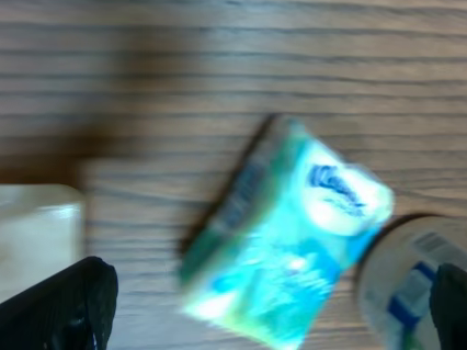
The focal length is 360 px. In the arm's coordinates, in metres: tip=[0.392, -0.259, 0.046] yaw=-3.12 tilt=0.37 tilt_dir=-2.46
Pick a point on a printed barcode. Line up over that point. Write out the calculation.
Printed barcode: pixel (434, 246)
Where the gripper would land: (248, 242)
Error right in the image ≈ 0.084 m
Error up in the image ≈ -0.018 m
Image right, in the arm's axes = (cos(yaw), sin(yaw)) = (cos(-3.12), sin(-3.12)) = (-1.000, -0.022)
Image up, in the arm's axes = (-sin(yaw), cos(yaw)) = (0.022, -1.000)
Move = error right * image right + error up * image up = 0.084 * (-1.000, -0.022) + (-0.018) * (0.022, -1.000) = (-0.084, 0.016) m
New position = tip + move = (0.392, -0.259) + (-0.084, 0.016) = (0.308, -0.243) m
Distance to move = sqrt((-0.084)^2 + 0.016^2) = 0.086 m
Already lined up (within 0.02 m)? 0.086 >= 0.02, so no
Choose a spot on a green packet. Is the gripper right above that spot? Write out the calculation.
Green packet: pixel (299, 217)
Where the gripper would land: (248, 242)
Error right in the image ≈ 0.017 m
Error up in the image ≈ 0.008 m
Image right, in the arm's axes = (cos(yaw), sin(yaw)) = (cos(-3.12), sin(-3.12)) = (-1.000, -0.022)
Image up, in the arm's axes = (-sin(yaw), cos(yaw)) = (0.022, -1.000)
Move = error right * image right + error up * image up = 0.017 * (-1.000, -0.022) + 0.008 * (0.022, -1.000) = (-0.017, -0.008) m
New position = tip + move = (0.392, -0.259) + (-0.017, -0.008) = (0.375, -0.267) m
Distance to move = sqrt((-0.017)^2 + (-0.008)^2) = 0.019 m
Lined up (within 0.02 m)? 0.019 < 0.02, so yes
